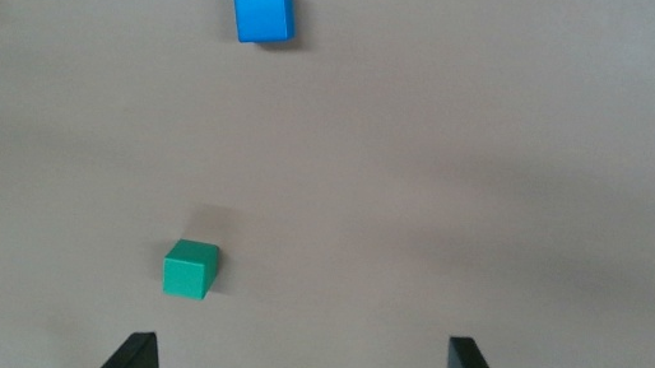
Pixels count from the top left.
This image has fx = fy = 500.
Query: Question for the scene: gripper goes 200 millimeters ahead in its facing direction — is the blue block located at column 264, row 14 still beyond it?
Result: yes
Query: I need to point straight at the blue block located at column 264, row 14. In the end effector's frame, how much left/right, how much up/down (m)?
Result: Move the gripper 0.060 meters to the left and 0.172 meters up.
